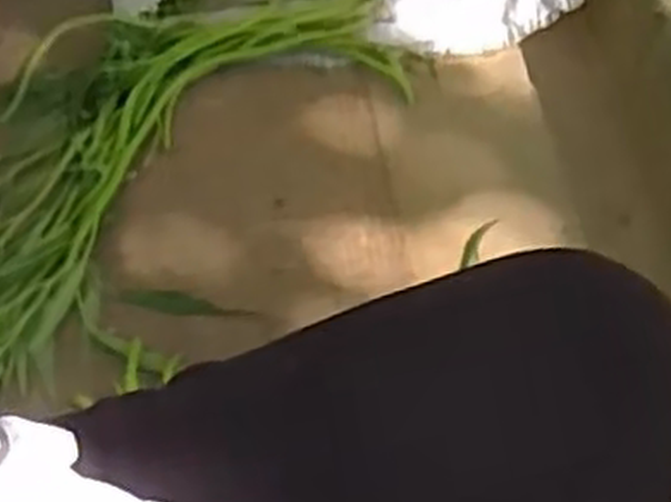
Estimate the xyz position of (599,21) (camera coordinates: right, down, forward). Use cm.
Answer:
(25.7, -22.3, 107.2)

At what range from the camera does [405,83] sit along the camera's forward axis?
110.5 cm

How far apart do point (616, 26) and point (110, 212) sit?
50.6 cm

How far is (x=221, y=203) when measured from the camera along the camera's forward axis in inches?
39.32

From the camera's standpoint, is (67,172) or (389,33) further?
(389,33)

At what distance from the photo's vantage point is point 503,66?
3.650 feet

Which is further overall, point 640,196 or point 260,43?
point 260,43

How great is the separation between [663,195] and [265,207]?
14.05 inches

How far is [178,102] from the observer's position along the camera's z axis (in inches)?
41.25

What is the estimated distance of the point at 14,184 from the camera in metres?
0.996

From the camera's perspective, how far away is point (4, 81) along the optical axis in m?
1.065

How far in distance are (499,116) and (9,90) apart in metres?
0.467

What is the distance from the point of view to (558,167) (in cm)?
102.9

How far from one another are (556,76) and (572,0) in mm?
80

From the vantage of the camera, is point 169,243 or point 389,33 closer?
point 169,243

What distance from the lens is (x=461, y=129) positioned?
1076mm

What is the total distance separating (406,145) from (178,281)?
0.260 metres

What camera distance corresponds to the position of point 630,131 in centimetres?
99.8

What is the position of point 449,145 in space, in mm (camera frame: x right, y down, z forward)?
(111, -102, 1067)

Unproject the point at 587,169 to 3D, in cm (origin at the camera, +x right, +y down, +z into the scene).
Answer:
(23.3, -7.5, 101.2)

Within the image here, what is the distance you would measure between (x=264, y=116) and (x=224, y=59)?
0.074 metres
